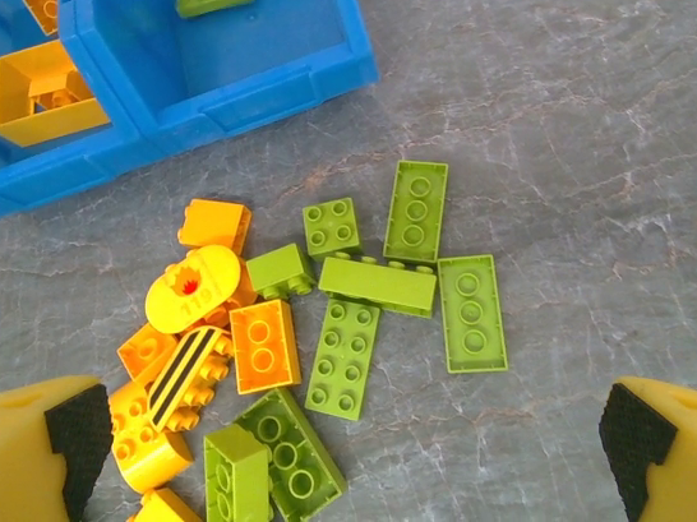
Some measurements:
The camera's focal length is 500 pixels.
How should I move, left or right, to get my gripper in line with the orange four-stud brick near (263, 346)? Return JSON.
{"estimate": "left"}
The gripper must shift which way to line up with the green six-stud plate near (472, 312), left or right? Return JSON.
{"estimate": "right"}
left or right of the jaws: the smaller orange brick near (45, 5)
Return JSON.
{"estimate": "left"}
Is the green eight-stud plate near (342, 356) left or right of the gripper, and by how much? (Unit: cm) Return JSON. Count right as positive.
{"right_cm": -0.7}
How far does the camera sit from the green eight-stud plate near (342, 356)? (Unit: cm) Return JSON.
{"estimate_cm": 28.6}
